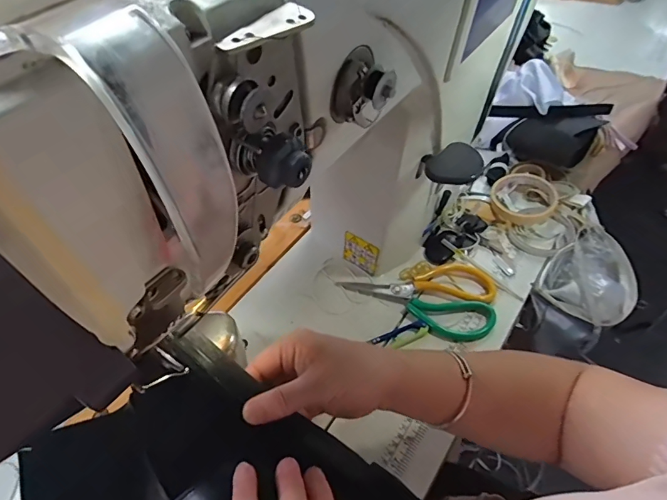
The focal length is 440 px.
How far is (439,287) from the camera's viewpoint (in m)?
0.551

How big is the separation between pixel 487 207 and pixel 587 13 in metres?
0.740

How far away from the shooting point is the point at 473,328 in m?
0.516

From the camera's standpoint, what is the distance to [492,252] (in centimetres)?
59.1

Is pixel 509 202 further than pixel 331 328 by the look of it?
Yes

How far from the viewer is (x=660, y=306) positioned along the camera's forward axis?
49.59 inches

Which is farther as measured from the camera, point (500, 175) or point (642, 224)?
point (642, 224)

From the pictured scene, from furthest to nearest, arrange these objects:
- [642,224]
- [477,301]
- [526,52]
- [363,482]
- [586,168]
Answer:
[642,224] → [526,52] → [586,168] → [477,301] → [363,482]

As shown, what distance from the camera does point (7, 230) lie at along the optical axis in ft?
0.395

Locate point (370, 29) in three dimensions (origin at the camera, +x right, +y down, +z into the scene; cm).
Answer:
(1.9, -11.2, 22.2)

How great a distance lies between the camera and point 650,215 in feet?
5.003

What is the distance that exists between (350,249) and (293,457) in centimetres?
30.6

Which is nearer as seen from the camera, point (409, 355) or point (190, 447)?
point (190, 447)

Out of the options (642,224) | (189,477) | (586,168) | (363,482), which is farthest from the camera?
(642,224)

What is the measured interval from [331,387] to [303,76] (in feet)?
0.703

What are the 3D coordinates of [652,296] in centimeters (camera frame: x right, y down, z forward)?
(93.0, 13.6, 127.2)

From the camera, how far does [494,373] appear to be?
1.283 ft

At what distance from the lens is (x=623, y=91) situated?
2.628ft

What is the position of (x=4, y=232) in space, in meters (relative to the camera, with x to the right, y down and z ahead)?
(-0.091, -0.005, 0.120)

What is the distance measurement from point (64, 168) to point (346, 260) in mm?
463

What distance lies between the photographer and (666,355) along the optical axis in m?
1.237

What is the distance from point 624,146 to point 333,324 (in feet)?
1.826

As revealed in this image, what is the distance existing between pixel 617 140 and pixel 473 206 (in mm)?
295
